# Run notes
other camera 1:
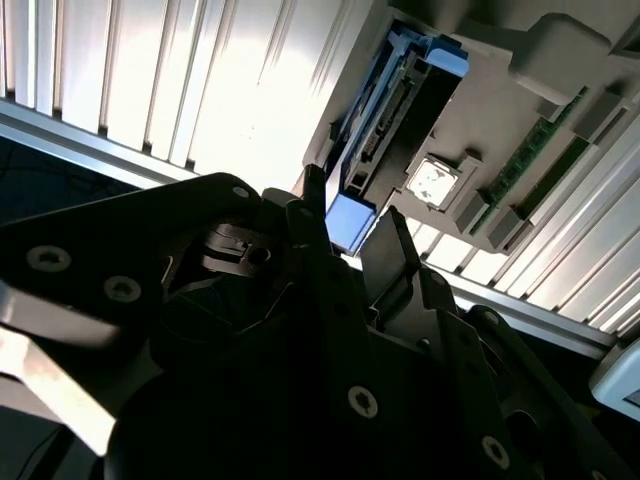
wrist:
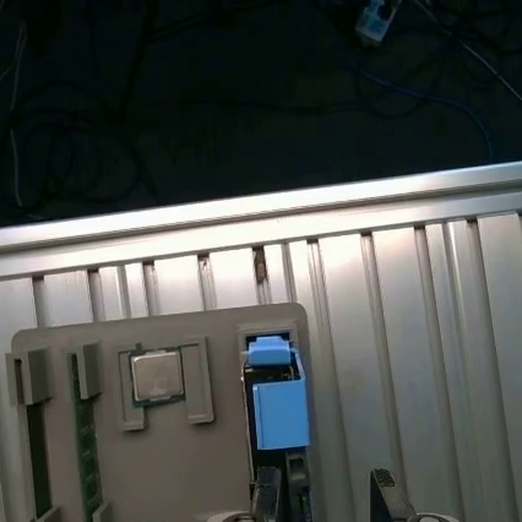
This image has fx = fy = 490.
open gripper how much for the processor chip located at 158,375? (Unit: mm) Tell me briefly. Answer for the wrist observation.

roughly 33 mm

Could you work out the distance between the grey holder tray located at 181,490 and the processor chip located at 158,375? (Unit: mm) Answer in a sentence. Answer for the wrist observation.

It comes to 84 mm.

